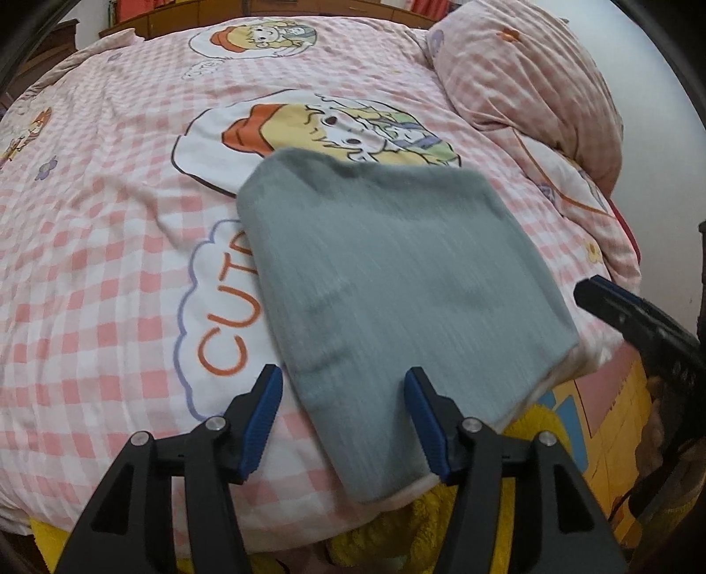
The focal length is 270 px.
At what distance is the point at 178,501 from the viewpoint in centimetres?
9.1

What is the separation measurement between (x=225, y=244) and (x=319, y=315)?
0.086 meters

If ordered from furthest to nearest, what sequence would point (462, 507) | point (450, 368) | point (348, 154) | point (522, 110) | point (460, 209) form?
point (522, 110) → point (348, 154) → point (460, 209) → point (450, 368) → point (462, 507)

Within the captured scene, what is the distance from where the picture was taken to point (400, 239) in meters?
0.171

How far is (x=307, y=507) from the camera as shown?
0.106m

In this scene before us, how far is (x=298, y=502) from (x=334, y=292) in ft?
0.368

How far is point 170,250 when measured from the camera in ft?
0.520

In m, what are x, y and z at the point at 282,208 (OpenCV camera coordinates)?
(-0.037, -0.059, 0.160)

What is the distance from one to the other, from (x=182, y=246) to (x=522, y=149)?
0.486 m

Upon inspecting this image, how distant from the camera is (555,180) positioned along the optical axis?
1.009 feet

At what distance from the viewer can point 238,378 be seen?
0.420 ft

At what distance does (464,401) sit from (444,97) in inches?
22.92

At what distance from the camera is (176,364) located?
12.3cm

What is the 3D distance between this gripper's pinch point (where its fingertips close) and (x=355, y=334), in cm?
2.0

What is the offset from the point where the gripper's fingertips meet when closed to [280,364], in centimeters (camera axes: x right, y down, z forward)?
(-3.2, -0.3, 0.6)

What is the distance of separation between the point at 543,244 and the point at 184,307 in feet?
1.125

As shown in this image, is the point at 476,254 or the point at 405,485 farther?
the point at 476,254

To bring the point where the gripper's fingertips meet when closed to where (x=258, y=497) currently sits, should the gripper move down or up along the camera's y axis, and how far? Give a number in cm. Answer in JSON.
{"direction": "down", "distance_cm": 6.2}

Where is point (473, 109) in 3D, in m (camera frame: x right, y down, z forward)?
(0.231, -0.337, 0.343)

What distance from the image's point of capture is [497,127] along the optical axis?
333 millimetres

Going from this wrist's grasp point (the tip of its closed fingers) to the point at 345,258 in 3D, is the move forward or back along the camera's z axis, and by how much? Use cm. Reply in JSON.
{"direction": "forward", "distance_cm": 2.4}

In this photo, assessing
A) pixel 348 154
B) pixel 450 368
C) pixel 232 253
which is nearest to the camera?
pixel 450 368

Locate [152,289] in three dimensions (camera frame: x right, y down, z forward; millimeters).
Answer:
(-121, -8, 143)

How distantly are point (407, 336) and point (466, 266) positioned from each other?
0.239ft

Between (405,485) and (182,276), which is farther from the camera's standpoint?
(182,276)

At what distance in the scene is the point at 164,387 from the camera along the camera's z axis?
0.116 meters
